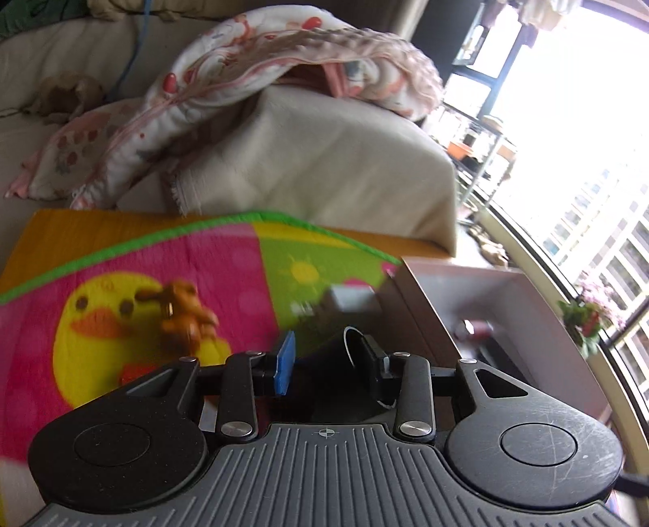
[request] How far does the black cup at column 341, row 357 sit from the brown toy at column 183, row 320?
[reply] approx. 9.8 centimetres
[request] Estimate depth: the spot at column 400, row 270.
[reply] approx. 21.5 centimetres
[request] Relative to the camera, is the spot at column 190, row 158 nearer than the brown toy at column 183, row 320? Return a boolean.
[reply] false
